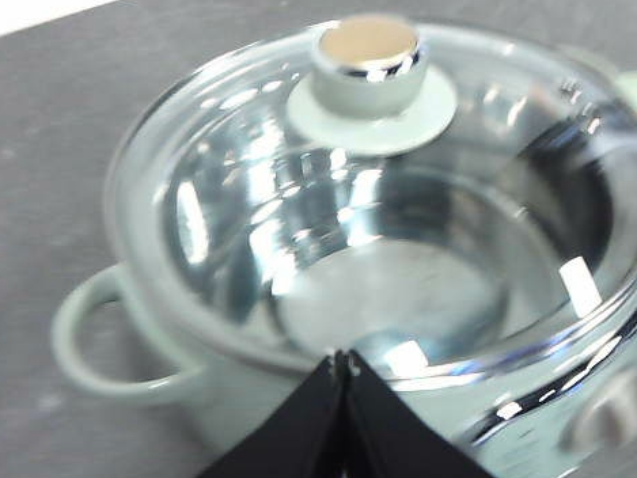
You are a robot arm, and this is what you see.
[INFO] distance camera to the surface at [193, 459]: 33.4 cm
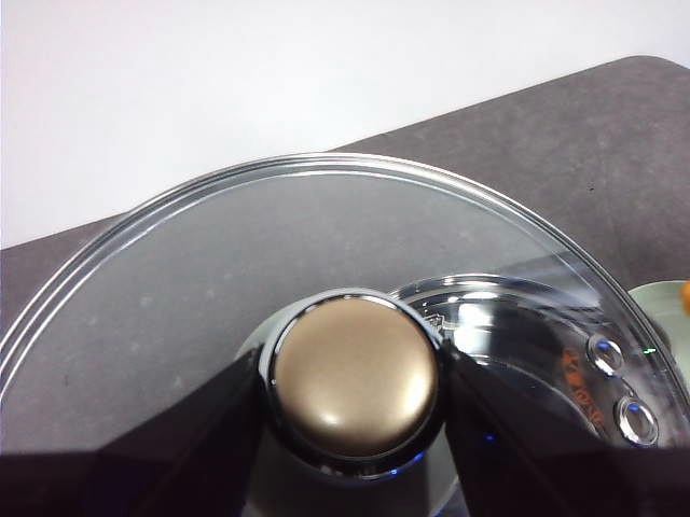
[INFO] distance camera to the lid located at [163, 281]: 21.4 cm
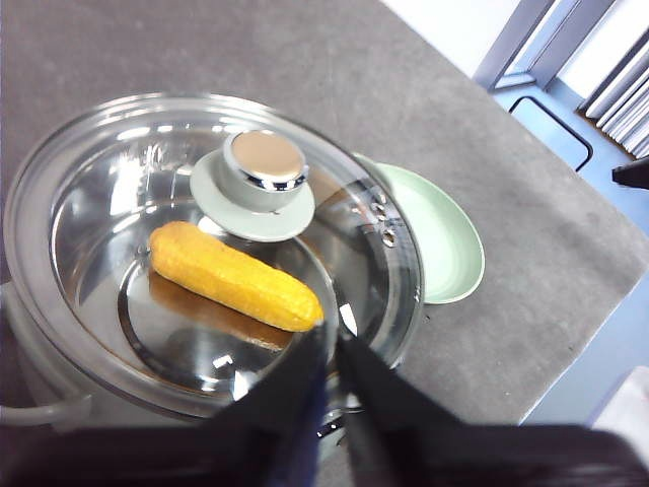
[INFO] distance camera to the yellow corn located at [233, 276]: 30.8 cm
